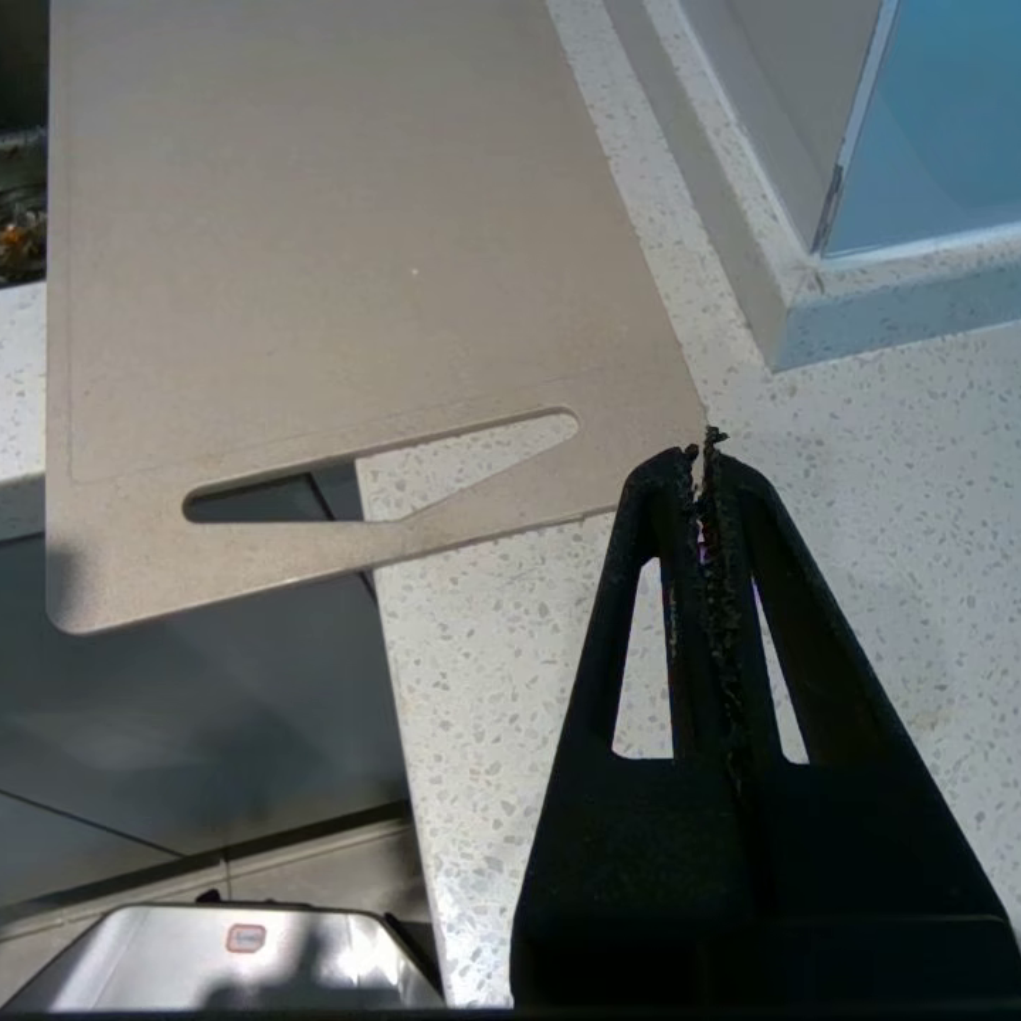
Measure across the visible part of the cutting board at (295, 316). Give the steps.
Real span ≈ 26.2 cm
Opposite edges: (48, 316), (665, 316)
Apparent span = 665 − 48 = 617 px
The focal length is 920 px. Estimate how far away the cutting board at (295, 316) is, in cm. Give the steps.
Distance from the camera = focal length × real span / apparent span = 920 × 26.2 / 617 = 39.1 cm
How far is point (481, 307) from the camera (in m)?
0.387
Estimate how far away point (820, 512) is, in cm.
34.7
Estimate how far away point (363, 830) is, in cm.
117.5
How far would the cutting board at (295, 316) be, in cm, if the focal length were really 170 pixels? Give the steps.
Distance from the camera = focal length × real span / apparent span = 170 × 26.2 / 617 = 7.2 cm
